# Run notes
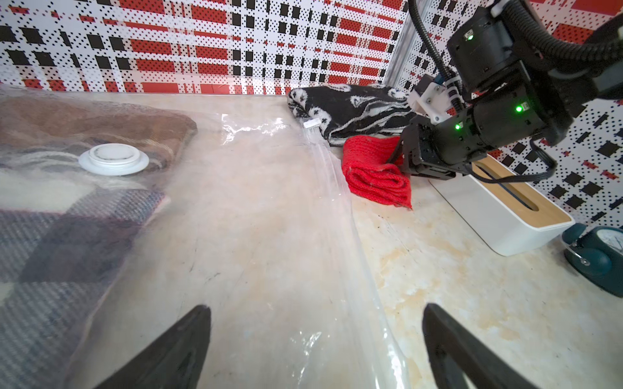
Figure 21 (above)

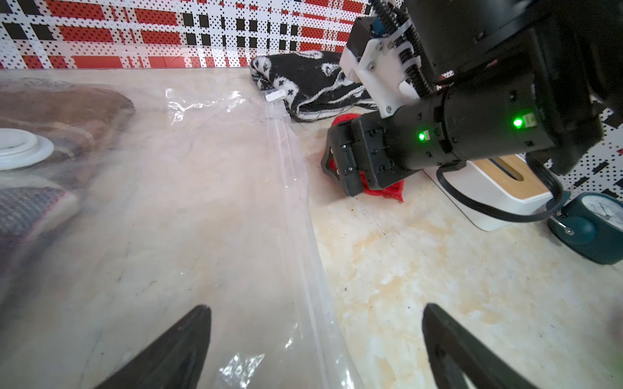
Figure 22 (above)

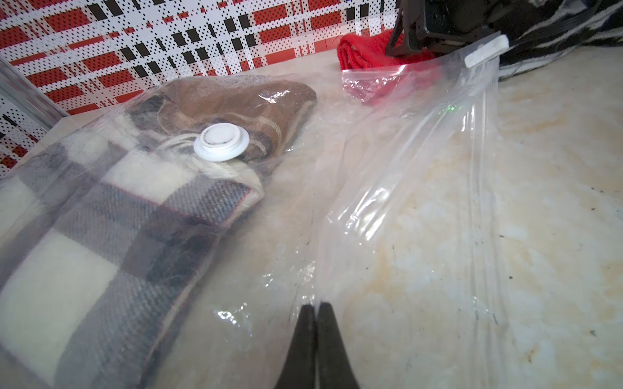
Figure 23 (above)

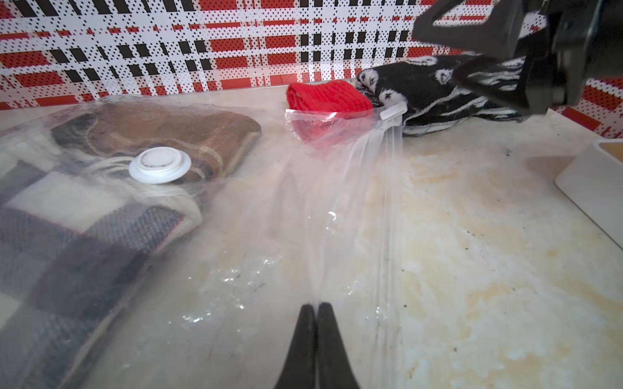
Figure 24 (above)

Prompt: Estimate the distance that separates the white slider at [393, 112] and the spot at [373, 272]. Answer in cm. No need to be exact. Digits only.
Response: 24

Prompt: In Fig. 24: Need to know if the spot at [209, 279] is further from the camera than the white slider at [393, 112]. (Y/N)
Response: N.

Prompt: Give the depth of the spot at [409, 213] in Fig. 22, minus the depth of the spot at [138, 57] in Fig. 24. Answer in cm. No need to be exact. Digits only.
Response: -15

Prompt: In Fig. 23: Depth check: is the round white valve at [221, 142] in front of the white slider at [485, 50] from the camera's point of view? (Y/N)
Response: Y.

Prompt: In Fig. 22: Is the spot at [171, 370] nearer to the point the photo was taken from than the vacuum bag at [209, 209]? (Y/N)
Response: Y.

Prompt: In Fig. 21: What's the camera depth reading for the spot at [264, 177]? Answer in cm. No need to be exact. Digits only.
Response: 34

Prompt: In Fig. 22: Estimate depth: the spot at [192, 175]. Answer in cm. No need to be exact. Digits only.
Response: 27

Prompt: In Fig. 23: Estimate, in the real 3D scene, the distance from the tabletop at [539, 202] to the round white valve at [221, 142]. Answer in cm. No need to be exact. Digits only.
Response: 29

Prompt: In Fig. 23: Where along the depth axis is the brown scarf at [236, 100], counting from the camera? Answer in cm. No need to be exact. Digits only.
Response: 27

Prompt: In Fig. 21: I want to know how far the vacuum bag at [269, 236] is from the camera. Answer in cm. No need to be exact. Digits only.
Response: 27

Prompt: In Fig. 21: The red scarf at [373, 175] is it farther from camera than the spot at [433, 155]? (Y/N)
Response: Y.

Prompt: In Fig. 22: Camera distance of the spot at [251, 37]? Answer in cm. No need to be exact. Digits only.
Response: 54

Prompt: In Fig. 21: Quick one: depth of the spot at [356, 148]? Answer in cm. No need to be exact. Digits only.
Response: 38

